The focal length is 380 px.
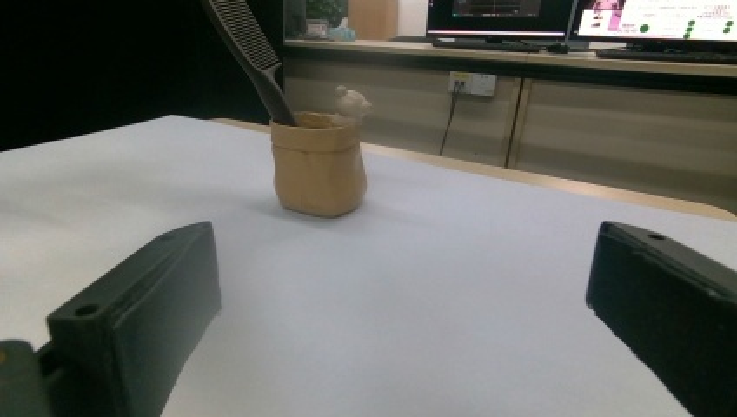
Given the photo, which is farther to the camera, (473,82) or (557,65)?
(473,82)

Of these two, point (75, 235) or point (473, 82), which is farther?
point (473, 82)

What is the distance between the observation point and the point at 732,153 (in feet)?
3.814

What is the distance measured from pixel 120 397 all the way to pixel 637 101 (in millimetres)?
1526

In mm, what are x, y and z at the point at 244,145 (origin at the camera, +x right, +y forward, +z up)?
(-168, 514, 86)

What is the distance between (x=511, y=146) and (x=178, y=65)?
1195 mm

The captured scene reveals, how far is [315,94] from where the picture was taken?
1.694 metres

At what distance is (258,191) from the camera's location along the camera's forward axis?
37.9 cm

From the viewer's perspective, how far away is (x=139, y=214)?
0.328m

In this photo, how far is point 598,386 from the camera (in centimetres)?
18.1

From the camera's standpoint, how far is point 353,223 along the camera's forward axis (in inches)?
12.76

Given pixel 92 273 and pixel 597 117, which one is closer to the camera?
pixel 92 273

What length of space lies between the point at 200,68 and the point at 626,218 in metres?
1.242

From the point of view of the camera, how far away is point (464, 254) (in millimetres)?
283

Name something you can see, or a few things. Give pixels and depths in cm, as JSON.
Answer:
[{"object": "pot", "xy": [318, 164], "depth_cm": 30.9}]

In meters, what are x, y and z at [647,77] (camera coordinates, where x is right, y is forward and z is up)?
(0.871, 1.168, 0.408)

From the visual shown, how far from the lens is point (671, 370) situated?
0.220 feet

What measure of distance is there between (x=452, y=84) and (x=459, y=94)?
51 mm
